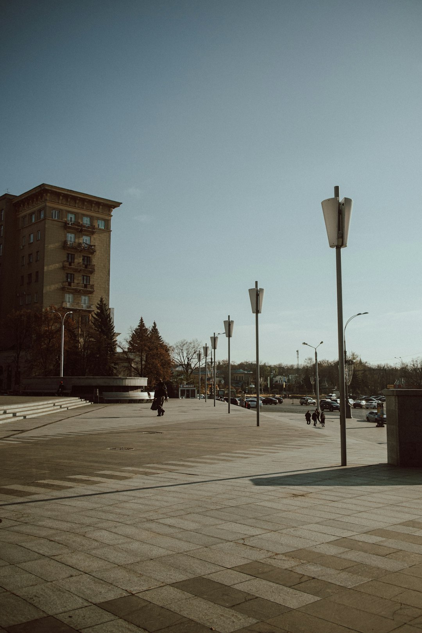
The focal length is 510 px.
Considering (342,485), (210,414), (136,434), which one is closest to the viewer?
(342,485)

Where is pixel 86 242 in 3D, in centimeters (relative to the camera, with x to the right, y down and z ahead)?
(-1787, -1060, 7244)

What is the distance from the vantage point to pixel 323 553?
14.5ft

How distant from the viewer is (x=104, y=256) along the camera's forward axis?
245ft

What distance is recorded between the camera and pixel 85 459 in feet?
34.4

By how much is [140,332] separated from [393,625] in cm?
6697

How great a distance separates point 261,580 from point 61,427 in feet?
55.9

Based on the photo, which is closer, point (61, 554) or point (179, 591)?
point (179, 591)

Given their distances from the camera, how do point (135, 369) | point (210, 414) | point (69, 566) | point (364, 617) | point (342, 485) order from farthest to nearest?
1. point (135, 369)
2. point (210, 414)
3. point (342, 485)
4. point (69, 566)
5. point (364, 617)

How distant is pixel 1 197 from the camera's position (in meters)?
75.0

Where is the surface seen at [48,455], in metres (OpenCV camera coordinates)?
(-3.56, 3.05, 11.07)

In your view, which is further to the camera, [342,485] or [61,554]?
[342,485]

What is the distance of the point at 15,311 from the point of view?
5875 cm

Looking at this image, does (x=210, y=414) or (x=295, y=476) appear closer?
(x=295, y=476)

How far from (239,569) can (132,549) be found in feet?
3.43

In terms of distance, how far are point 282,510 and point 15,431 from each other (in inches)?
534

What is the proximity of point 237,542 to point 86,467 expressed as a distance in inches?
209

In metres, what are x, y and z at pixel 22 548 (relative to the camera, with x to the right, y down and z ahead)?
(-1.70, 2.09, 4.56)

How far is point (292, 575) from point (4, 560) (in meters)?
2.37

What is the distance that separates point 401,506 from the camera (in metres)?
6.18

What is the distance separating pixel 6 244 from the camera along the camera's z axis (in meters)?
73.7

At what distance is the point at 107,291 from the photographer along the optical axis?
74.4 meters

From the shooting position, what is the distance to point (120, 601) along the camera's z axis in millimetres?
3395
